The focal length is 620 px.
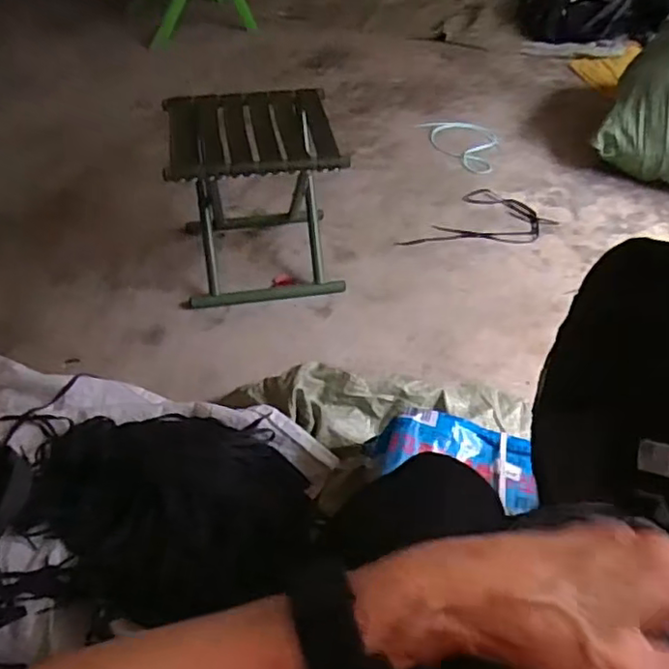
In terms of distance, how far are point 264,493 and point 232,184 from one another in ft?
2.737

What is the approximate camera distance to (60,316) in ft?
4.066

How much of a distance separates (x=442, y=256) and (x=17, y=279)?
36.19 inches

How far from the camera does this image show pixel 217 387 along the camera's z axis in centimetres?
110.6

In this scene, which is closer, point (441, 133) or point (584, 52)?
point (441, 133)

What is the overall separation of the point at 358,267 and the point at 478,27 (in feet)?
4.882

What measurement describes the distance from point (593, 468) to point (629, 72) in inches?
49.81

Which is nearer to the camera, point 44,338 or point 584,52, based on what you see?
point 44,338

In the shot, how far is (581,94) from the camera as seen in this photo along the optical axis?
193.9 centimetres

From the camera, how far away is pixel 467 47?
7.327 feet

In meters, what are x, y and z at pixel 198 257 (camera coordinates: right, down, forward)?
(-0.298, -0.169, 1.363)

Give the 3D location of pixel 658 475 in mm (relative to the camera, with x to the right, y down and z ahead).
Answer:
(269, 116, 515)

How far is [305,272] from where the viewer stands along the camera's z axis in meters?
1.335

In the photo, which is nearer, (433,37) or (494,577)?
(494,577)

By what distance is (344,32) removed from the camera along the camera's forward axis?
7.920 feet

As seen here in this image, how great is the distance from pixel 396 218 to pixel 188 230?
0.483 meters

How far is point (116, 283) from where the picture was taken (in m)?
1.305

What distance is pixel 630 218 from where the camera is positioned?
1.487 metres

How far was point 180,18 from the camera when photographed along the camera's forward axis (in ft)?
6.657

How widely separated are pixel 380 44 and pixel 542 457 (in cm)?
217.3

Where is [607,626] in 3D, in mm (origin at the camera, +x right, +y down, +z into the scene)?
(96, 103, 219)

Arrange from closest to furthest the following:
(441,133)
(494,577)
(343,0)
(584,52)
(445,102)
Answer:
(494,577), (441,133), (445,102), (584,52), (343,0)

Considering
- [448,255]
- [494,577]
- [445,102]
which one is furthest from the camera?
[445,102]
